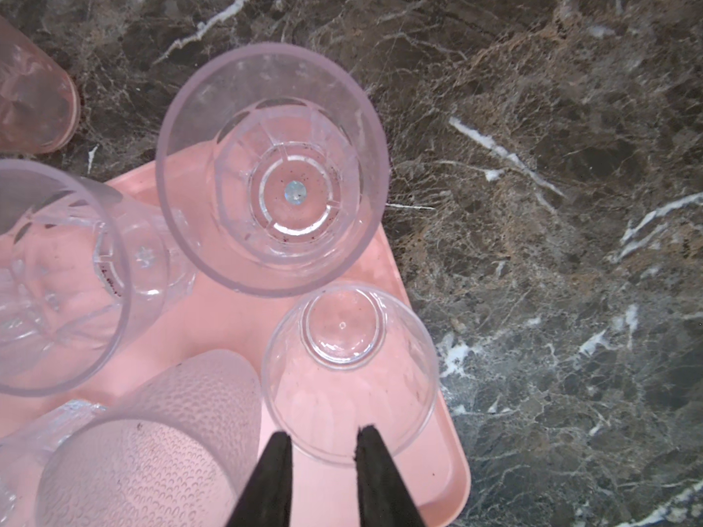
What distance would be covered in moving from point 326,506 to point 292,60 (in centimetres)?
25.0

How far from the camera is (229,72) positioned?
0.376 ft

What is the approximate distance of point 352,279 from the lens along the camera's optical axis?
21.2 centimetres

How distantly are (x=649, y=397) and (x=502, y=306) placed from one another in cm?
11.6

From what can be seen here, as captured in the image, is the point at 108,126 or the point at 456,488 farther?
the point at 456,488

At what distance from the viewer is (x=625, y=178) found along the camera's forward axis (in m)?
0.222

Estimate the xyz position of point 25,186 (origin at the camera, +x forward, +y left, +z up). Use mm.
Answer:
(122, 131, 29)

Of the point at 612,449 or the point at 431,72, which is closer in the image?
the point at 431,72

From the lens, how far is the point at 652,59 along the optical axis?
0.708 ft

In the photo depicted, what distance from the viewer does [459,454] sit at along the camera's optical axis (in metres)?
0.219

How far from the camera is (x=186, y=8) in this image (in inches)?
7.56

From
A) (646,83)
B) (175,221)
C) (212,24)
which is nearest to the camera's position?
(175,221)

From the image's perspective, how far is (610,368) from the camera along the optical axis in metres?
0.236

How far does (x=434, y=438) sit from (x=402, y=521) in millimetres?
182

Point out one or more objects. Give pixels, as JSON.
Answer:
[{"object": "small clear glass", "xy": [344, 370]}]

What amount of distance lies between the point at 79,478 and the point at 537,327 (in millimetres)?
250

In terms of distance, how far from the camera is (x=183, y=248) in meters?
0.117

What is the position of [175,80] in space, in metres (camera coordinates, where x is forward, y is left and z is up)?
(0.196, 0.110, 0.107)
